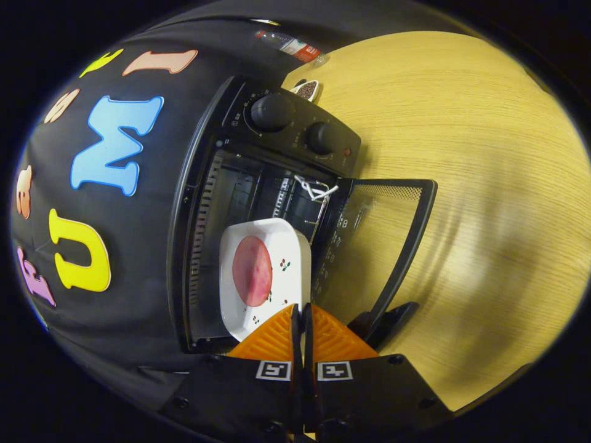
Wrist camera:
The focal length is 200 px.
How far back from the lens is the surface at 294,162 in inches? -> 6.9
What's the range from the camera to the surface at 434,322 in inches? -> 5.2
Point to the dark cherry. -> Not found.
Where in the image do you see a white square plate, and how far from the camera (in inches)? -> 290,245, 6.1 inches
Locate a wooden table and estimate the distance from the camera (inches). -> 462,154, 5.2 inches
